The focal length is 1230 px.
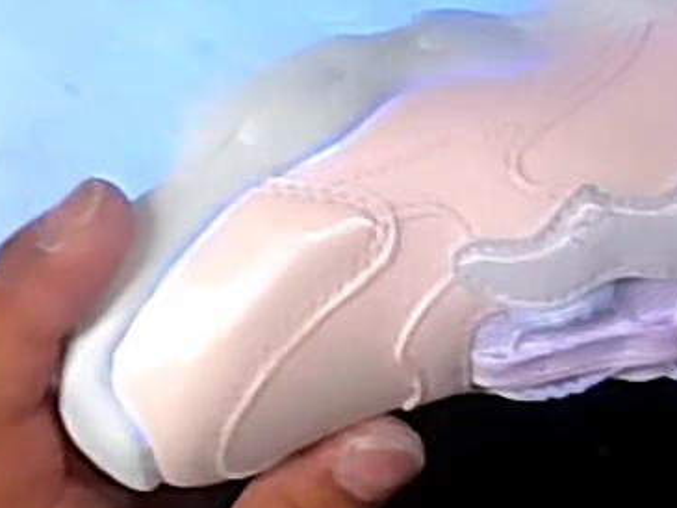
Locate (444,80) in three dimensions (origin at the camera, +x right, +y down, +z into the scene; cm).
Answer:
(2.0, -3.2, 22.5)

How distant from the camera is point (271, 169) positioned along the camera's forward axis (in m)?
0.215

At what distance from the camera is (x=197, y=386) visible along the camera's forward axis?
21.2 centimetres

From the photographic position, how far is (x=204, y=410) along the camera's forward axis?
0.214 metres

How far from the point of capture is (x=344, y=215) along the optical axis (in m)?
0.213

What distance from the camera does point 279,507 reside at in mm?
248

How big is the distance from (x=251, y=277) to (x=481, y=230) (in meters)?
0.041

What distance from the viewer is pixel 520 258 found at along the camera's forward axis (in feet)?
0.711

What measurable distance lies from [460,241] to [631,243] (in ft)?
0.101

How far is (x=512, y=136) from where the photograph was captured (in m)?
0.218

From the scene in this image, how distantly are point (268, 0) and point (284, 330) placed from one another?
0.658ft

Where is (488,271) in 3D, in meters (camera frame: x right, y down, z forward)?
(0.027, 0.003, 0.217)

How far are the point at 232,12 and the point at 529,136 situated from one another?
19.6 cm

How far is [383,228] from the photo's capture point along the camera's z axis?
0.704 ft

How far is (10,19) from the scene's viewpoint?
410 mm

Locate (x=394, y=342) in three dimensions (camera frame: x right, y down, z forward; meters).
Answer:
(0.010, 0.016, 0.222)

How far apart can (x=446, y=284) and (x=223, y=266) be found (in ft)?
0.128

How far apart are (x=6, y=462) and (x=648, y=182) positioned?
0.124m
